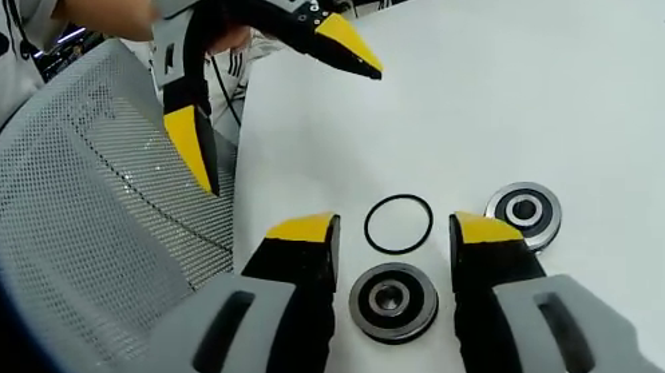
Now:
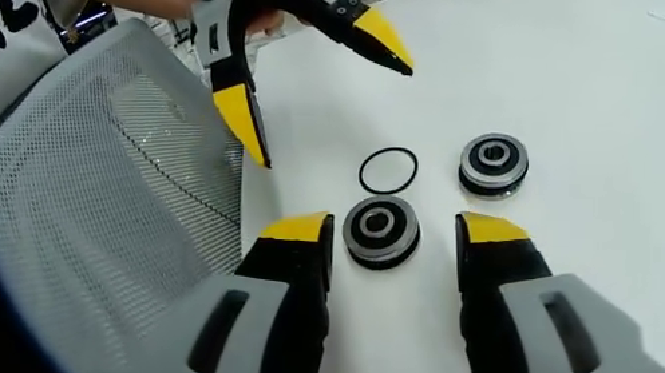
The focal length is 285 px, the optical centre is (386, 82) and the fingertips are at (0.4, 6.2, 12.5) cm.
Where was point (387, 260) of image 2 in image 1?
[401, 338]
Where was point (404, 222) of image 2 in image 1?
[421, 299]
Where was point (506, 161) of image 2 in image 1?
[538, 220]
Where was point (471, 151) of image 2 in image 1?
[497, 206]
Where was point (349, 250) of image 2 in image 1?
[358, 325]
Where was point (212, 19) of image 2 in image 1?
[169, 39]
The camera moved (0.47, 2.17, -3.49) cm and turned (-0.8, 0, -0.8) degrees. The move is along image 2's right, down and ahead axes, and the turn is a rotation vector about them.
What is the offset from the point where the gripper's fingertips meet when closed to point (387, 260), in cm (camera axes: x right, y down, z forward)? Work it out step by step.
Match in image 1: (401, 338)
Lens distortion: too large to triangulate
Depth by eye ≈ 12.4 cm
Right of the camera ≈ 0.1 cm
Down from the camera ≈ 9.0 cm
From the fingertips = (right, down, depth) - fingertips = (0.1, 9.0, 12.4) - (0.4, 6.2, 12.5) = (-0.3, 2.8, -0.1) cm
Between the fingers? no
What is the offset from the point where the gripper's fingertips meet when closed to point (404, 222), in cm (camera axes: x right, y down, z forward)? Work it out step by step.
Match in image 1: (421, 299)
Lens distortion: too large to triangulate
Depth by eye ≈ 13.6 cm
Right of the camera ≈ 1.0 cm
Down from the camera ≈ 7.3 cm
From the fingertips = (right, down, depth) - fingertips = (1.0, 7.3, 13.6) - (0.4, 6.2, 12.5) = (0.6, 1.1, 1.1) cm
Between the fingers? maybe
